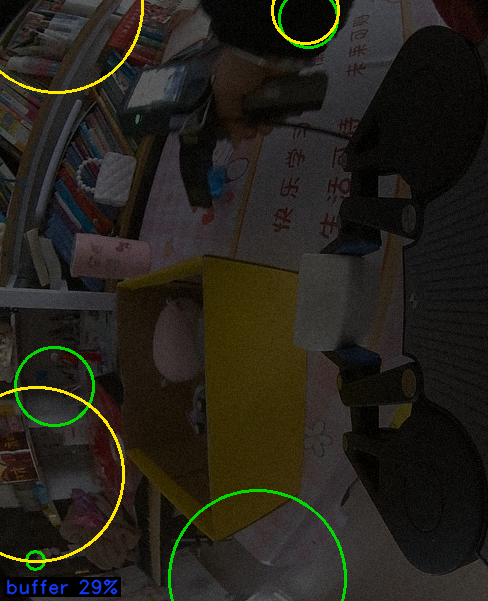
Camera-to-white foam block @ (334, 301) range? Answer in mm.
123 mm, roughly.
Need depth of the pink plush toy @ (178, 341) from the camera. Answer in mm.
The depth is 325 mm.
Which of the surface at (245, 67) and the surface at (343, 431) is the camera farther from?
The surface at (343, 431) is more distant.
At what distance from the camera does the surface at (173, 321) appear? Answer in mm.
335 mm.
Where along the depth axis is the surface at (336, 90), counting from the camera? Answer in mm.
Roughly 244 mm.
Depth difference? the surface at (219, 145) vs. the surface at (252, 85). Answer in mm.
The surface at (219, 145) is farther by 223 mm.
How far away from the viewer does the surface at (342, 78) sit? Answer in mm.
About 239 mm.
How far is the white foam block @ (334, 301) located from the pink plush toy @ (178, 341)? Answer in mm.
Somewhere around 245 mm.
